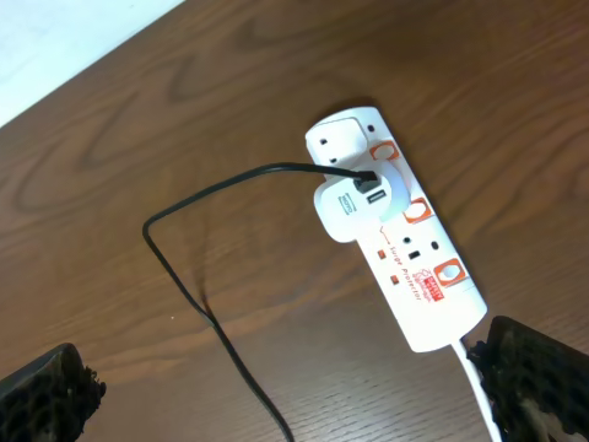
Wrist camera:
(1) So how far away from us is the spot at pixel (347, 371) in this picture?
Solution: approx. 35.2 centimeters
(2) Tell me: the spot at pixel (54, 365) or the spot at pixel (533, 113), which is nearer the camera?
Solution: the spot at pixel (54, 365)
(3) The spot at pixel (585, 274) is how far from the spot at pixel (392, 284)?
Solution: approx. 14.5 centimeters
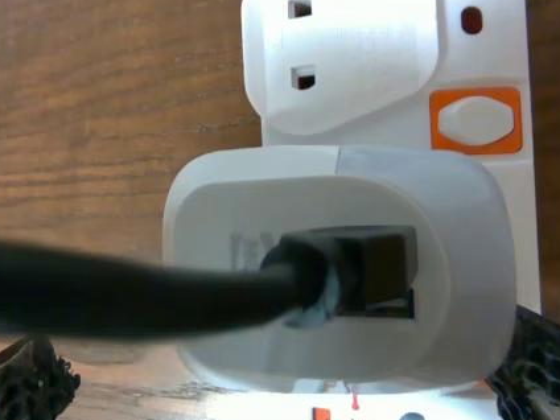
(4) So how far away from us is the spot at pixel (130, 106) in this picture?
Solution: approx. 15.7 centimeters
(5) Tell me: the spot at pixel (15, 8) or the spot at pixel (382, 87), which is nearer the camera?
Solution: the spot at pixel (382, 87)
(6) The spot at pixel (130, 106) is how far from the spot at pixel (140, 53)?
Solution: approx. 2.0 centimeters
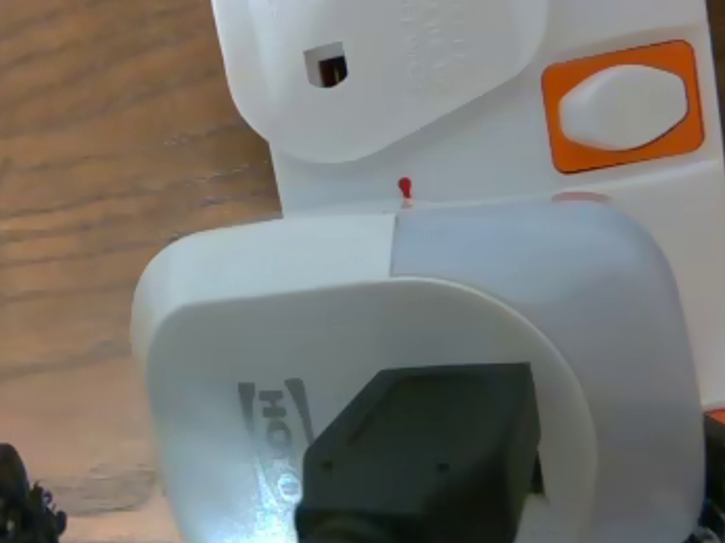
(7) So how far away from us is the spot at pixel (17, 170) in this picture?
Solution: approx. 15.3 centimeters
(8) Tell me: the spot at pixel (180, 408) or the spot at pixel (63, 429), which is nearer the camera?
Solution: the spot at pixel (180, 408)
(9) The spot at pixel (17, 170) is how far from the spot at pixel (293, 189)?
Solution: approx. 8.4 centimeters
